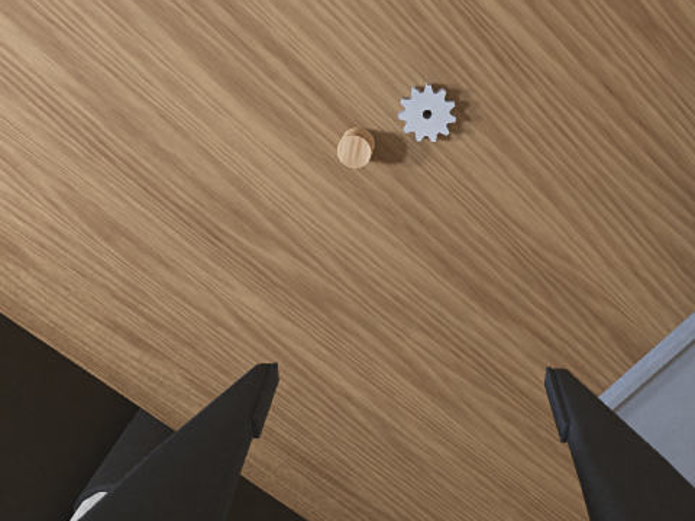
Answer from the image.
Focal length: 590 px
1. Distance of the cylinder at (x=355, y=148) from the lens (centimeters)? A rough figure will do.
39
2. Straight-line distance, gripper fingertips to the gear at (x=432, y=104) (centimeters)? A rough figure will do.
27
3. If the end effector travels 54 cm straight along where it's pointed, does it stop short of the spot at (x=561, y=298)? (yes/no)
No
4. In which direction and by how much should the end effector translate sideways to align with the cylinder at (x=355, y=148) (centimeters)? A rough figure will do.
4 left
